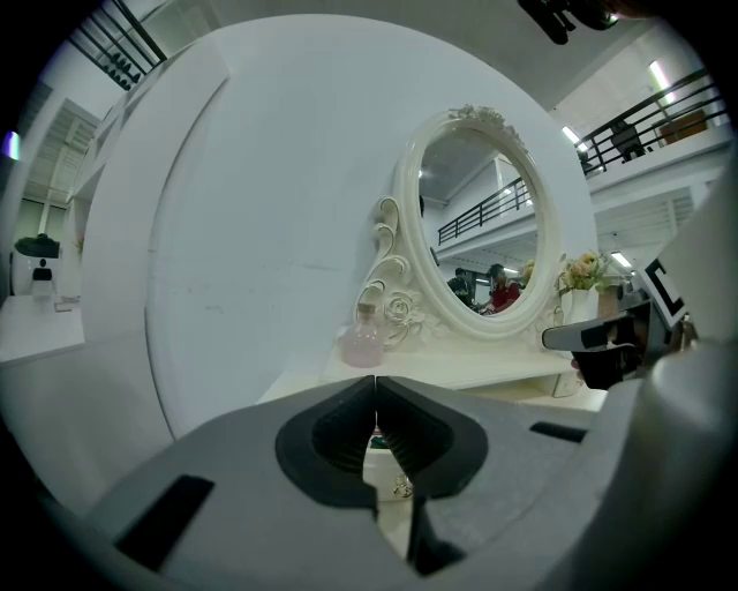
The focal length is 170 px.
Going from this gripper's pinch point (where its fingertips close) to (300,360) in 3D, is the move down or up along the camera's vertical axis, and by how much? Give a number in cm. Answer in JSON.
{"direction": "down", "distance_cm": 11.0}

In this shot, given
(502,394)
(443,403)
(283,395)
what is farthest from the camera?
(502,394)

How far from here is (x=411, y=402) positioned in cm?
7.3

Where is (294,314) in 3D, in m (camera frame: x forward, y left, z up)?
(0.382, 0.178, -0.051)

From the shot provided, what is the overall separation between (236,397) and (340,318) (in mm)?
391

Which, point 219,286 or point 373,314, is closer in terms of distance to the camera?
point 373,314

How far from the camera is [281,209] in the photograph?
373 millimetres

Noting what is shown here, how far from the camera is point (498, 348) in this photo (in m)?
0.38

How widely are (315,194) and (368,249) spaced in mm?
190

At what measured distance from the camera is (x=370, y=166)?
0.38m

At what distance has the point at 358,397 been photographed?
84mm

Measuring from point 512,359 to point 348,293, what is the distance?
441 millimetres

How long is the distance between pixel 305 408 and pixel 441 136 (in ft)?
1.99

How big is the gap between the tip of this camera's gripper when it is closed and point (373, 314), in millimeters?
192

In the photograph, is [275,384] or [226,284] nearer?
[275,384]

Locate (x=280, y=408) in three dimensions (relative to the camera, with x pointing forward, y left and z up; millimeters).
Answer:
(63, 40, -51)

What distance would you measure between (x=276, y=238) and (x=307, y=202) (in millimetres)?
114

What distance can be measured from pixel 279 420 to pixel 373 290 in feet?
0.98

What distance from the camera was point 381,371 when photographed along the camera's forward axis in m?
0.27

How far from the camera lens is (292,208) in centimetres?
37.5

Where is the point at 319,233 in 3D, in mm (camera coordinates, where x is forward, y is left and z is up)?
(382, 119, 136)

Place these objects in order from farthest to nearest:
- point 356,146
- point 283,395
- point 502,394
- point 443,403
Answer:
point 356,146, point 502,394, point 283,395, point 443,403

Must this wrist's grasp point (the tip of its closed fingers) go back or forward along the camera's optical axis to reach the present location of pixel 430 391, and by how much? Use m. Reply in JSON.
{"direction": "back", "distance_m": 0.029}

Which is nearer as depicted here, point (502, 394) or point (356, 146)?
point (502, 394)

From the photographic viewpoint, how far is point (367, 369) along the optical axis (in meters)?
0.27

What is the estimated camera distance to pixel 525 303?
39.3cm

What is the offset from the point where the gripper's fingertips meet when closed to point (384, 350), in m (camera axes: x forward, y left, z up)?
(0.244, -0.020, -0.068)
